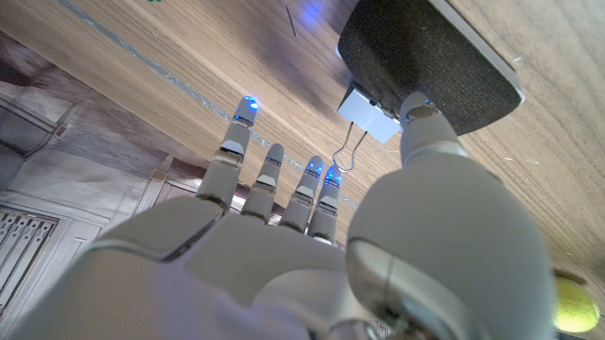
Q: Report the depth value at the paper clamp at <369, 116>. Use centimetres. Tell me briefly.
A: The distance between the lens and the paper clamp at <369, 116> is 16.6 centimetres.
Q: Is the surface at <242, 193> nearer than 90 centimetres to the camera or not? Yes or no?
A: Yes
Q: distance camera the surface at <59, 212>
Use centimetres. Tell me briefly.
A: In this image, the depth of the surface at <59, 212> is roughly 36.5 centimetres.
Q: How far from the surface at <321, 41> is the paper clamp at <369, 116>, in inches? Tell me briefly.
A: The straight-line distance between the paper clamp at <369, 116> and the surface at <321, 41> is 2.7 inches.
